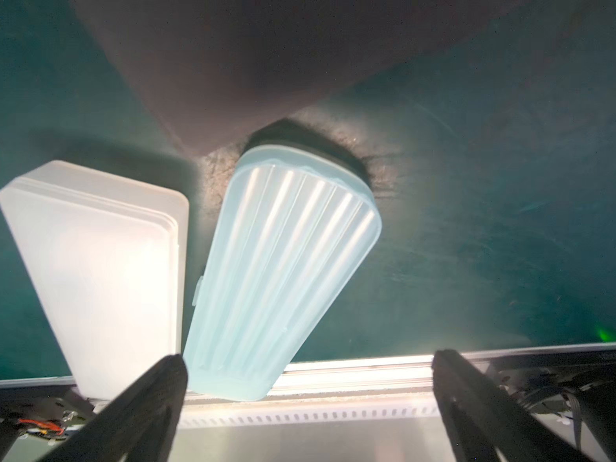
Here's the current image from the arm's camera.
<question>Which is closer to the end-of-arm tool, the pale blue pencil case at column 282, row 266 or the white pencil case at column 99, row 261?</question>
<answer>pale blue pencil case</answer>
